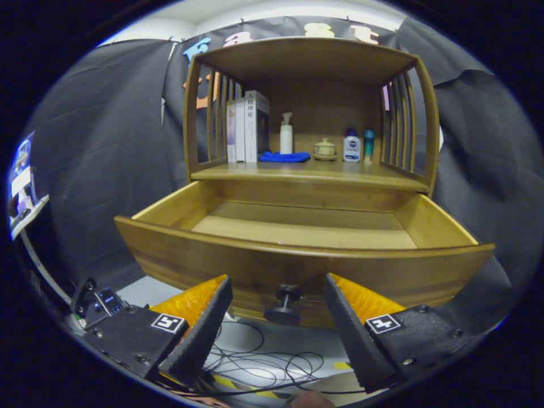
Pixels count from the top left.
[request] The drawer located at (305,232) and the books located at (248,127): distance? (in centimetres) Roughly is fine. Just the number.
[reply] 38
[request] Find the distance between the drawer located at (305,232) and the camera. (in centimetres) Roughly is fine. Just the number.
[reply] 36
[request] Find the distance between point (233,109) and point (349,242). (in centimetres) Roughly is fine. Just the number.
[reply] 52
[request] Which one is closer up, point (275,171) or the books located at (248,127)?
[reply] point (275,171)
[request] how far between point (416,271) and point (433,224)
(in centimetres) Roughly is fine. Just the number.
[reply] 19
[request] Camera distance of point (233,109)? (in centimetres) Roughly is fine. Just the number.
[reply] 48
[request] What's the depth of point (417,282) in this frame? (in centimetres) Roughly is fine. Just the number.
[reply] 11
